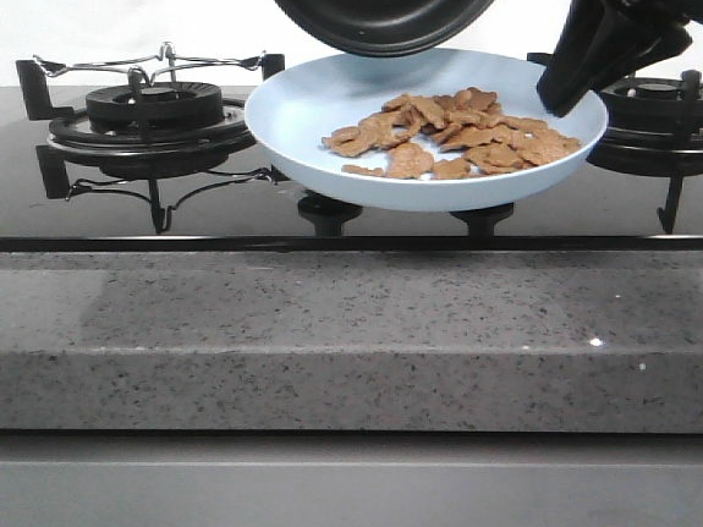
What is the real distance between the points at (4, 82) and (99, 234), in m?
0.232
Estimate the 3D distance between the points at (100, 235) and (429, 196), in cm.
77.3
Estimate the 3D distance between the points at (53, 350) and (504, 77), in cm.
28.6
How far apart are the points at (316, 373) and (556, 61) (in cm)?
22.0
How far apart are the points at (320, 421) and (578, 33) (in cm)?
24.2
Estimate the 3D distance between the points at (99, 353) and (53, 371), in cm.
2.1
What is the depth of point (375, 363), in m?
0.234
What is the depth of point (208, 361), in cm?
23.5
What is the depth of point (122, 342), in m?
0.236
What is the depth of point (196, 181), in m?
0.841
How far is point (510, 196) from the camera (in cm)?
25.2
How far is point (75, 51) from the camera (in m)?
0.781
